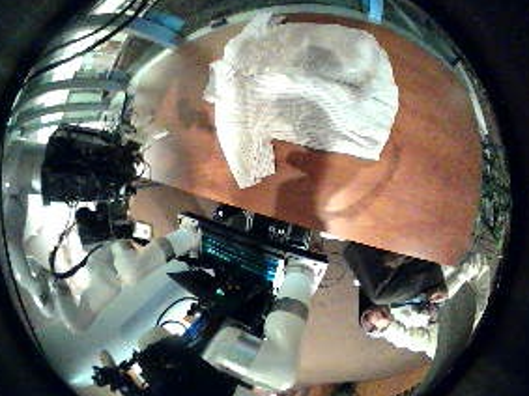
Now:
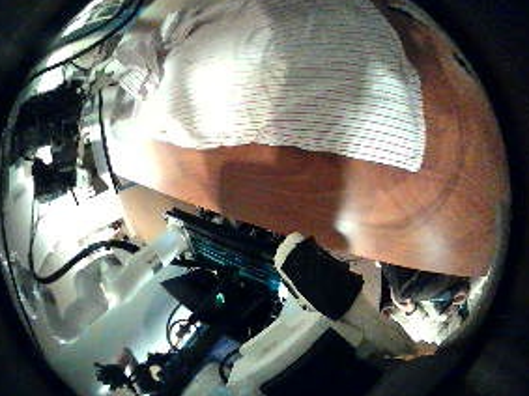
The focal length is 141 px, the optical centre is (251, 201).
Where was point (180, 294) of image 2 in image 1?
[185, 284]
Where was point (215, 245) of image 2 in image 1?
[224, 242]
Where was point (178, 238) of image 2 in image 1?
[190, 235]
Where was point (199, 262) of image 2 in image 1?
[202, 260]
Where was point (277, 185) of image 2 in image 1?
[286, 191]
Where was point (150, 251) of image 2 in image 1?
[166, 241]
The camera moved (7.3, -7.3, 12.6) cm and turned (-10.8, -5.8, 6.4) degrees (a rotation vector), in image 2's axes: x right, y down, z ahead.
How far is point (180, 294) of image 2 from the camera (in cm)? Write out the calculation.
Same point in image 1: (185, 284)
Lens distortion: too large to triangulate
Estimated depth ≈ 37.7 cm
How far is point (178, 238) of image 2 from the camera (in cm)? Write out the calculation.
Same point in image 1: (190, 235)
Lens distortion: too large to triangulate
Estimated depth ≈ 44.7 cm
